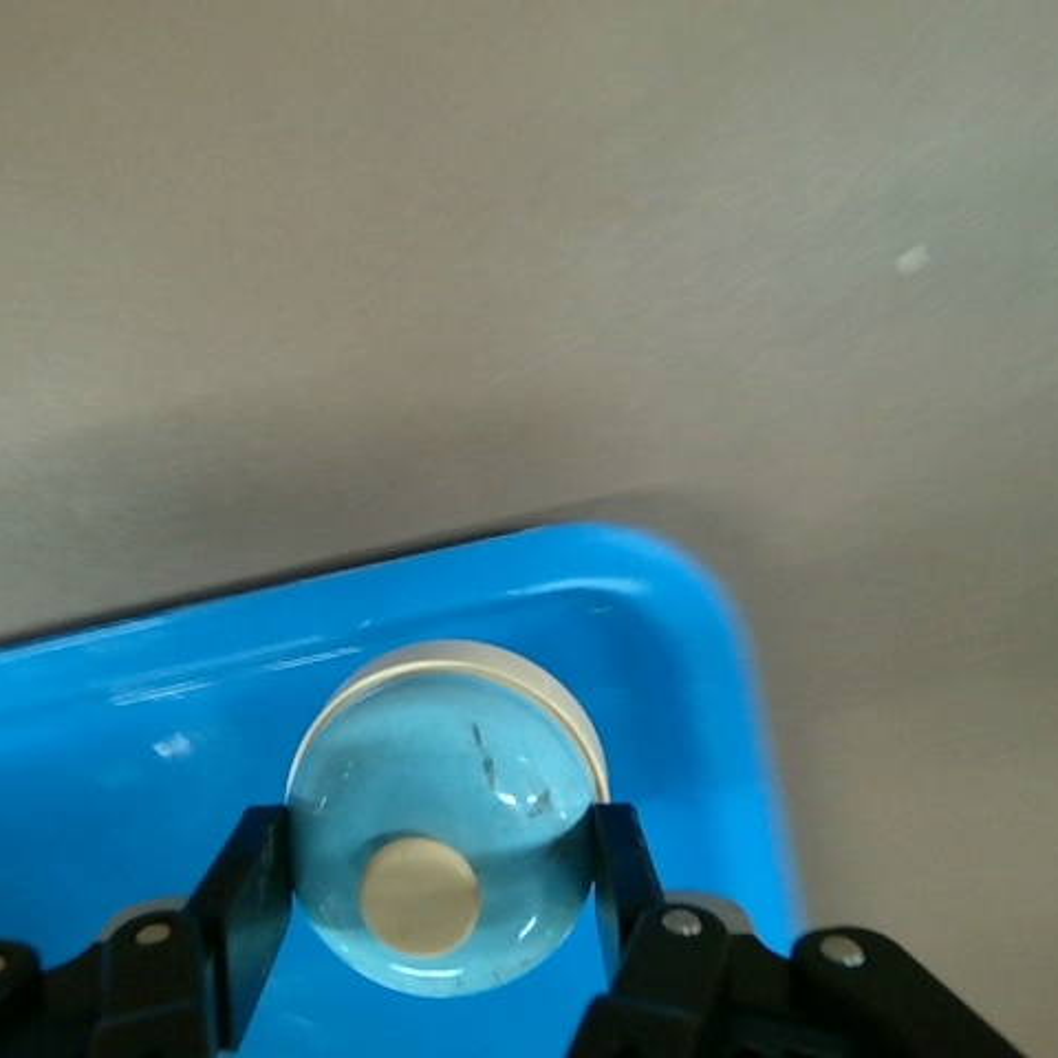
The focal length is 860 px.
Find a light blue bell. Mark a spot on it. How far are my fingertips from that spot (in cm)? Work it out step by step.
Where the fingertips would meet: at (438, 843), depth ≈ 16.4 cm
Light blue bell: at (441, 829), depth ≈ 13.6 cm
Forward = object depth − fingertip depth = 13.6 − 16.4 = -2.8 cm
Right of the fingertips ≈ 0.2 cm
Down from the fingertips ≈ -1.2 cm
Distance = √(forward² + right² + down²) = √((-2.8)² + 0.2² + (-1.2)²) = 3.1 cm
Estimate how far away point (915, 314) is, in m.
0.20
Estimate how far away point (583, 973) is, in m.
0.23
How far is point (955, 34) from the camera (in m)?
0.19
